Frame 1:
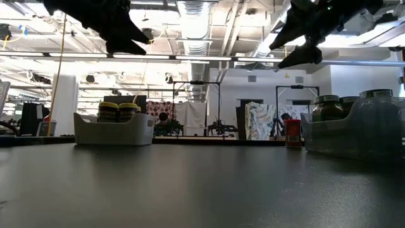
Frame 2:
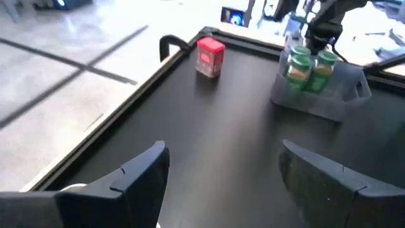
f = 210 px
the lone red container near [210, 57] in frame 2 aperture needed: 7 cm
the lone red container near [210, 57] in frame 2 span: 11 cm
